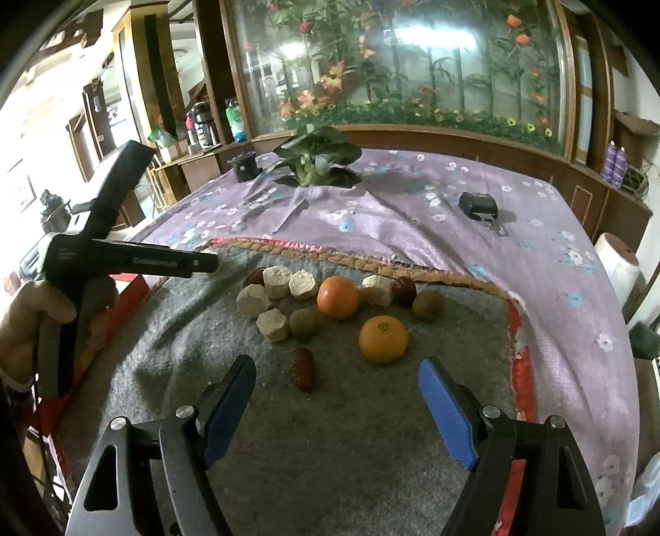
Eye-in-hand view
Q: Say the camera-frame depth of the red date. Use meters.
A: 0.164m
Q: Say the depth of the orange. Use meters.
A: 0.159m
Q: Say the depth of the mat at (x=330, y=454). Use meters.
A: 0.131m
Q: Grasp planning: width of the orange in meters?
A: 0.034m
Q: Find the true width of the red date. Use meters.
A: 0.017m
